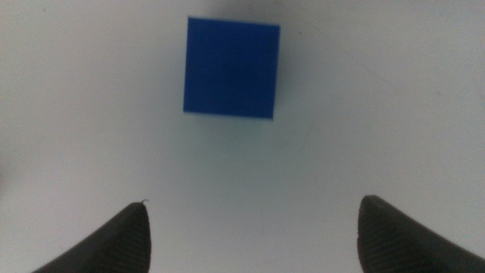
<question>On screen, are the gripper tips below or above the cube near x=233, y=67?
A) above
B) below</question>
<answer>B</answer>
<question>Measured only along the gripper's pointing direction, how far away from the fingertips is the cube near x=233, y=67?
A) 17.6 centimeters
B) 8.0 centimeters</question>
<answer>B</answer>
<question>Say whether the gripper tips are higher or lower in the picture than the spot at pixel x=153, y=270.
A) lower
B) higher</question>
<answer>B</answer>
